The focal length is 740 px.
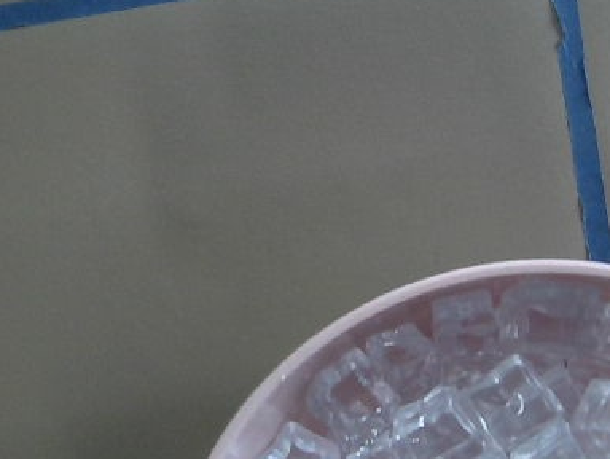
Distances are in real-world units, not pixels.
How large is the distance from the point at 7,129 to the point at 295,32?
12.2 centimetres

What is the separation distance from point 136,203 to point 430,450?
0.151 metres

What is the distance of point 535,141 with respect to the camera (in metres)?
0.281

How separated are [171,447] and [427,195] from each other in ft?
0.476

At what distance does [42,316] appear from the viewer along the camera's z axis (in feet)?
1.016

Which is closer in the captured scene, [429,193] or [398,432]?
[398,432]

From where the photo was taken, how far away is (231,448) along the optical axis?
0.202m

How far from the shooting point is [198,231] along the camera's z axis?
30.0 centimetres

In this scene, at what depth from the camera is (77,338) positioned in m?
0.308

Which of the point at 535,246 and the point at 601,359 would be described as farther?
the point at 535,246

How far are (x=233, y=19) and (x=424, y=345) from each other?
0.148m

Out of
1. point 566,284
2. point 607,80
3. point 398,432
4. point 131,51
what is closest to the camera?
point 566,284

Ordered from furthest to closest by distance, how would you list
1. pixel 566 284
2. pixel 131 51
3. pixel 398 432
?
pixel 131 51 → pixel 398 432 → pixel 566 284

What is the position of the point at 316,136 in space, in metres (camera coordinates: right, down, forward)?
(0.005, -0.037, 0.292)

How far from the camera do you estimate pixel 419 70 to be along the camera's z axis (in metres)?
0.286

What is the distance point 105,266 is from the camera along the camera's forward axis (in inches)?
12.03

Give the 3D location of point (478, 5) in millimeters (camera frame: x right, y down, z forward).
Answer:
(67, -87, 282)

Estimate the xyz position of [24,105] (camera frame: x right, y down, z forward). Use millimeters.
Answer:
(-111, -49, 306)

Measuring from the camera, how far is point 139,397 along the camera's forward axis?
30.6cm

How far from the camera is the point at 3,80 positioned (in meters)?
0.307

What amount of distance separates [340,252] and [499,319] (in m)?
0.083

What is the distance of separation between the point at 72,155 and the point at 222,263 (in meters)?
0.074

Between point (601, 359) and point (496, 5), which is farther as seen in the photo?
point (496, 5)
